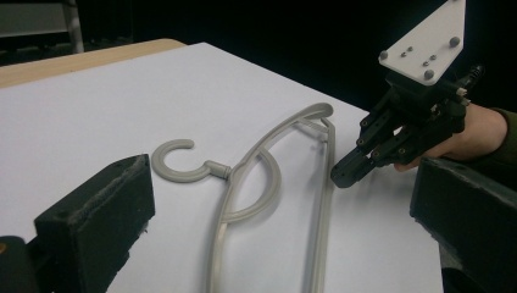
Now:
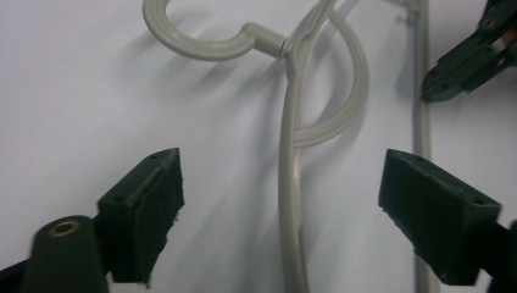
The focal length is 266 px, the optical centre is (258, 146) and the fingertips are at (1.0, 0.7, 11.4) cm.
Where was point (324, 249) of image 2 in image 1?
[239, 286]
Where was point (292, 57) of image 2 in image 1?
[229, 177]
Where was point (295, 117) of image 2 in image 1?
[225, 207]
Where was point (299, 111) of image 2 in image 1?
[229, 204]
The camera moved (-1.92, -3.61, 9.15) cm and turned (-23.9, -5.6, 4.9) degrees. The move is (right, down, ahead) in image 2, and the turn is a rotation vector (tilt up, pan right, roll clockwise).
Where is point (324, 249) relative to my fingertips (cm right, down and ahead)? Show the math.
Same point in image 1: (239, 286)
Lens distortion: small
With the camera's turn undone = (239, 286) rotated by (23.9, 5.6, -4.9) degrees = (272, 164)
Parallax in y = 164 - 249 = -85 px
Pixels from centre = 164 - 146 = 18 px
Depth = (focal length * move down - pixels from centre * move ahead) / parallax = (266 * (-3.61) - 18 * 9.15) / (-85) = (-960.26 - 164.7) / (-85) = -1124.96 / (-85) = 13.2 cm
Right of the camera = (x - centre x) * depth / focal length = (324 - 258) * 13.2 / 266 = 3.3 cm
Down from the camera = (y - centre y) * depth / focal length = (249 - 146) * 13.2 / 266 = 5.1 cm
Offset = (right, down, depth) - fingertips = (3.3, 5.1, 13.2) - (1.0, 0.7, 11.4) = (2.3, 4.4, 1.8) cm
If I closed now, would that point be between the fingertips? no
